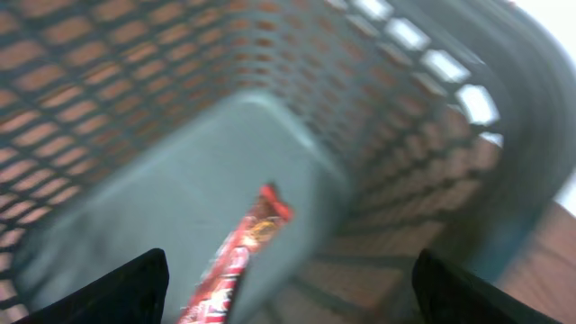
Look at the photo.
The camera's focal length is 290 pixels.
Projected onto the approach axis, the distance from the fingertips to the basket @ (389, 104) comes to 19 centimeters.
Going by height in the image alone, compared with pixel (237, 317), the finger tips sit higher.
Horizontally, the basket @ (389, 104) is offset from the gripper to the right.
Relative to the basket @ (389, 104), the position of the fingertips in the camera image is lower.
